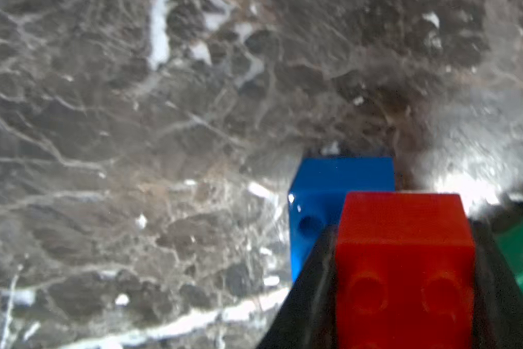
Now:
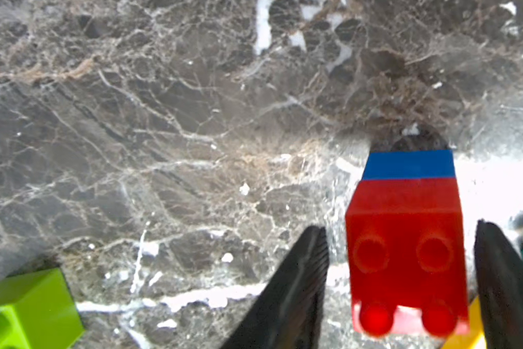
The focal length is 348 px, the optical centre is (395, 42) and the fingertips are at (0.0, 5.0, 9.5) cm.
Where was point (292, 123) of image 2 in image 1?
[197, 145]
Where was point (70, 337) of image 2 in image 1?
out of view
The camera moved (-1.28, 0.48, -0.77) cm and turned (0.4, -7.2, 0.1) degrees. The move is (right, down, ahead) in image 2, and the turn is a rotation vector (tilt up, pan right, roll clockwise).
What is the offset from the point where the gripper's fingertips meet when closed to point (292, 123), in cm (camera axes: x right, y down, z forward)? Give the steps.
Same point in image 1: (197, 145)
Lens distortion: small
Without the rotation = (197, 145) rotated by (-0.4, 7.2, -0.1) degrees = (251, 142)
Disparity in x = 251 - 292 = -41 px
Pixels from centre = 251 - 395 = -144 px
Depth = (focal length * move right - pixels from centre * move ahead) / disparity = (348 * (-1.28) - (-144) * (-0.77)) / (-41) = (-445.44 - 110.88) / (-41) = -556.32 / (-41) = 13.6 cm
Right of the camera ~ -4.0 cm
Down from the camera ~ 3.0 cm
Offset = (right, down, depth) - fingertips = (-4.0, 3.0, 13.6) - (0.0, 5.0, 9.5) = (-4.0, -2.0, 4.1) cm
If I closed now, would that point be between the fingertips? no
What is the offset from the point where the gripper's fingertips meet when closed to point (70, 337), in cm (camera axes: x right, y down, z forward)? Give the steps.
Same point in image 1: out of view, so can't triangulate
Estimated depth ~ 15.2 cm
Right of the camera ~ -14.3 cm
Down from the camera ~ 12.2 cm
Offset = (right, down, depth) - fingertips = (-14.3, 12.2, 15.2) - (0.0, 5.0, 9.5) = (-14.3, 7.2, 5.7) cm
If I closed now, would that point be between the fingertips? no
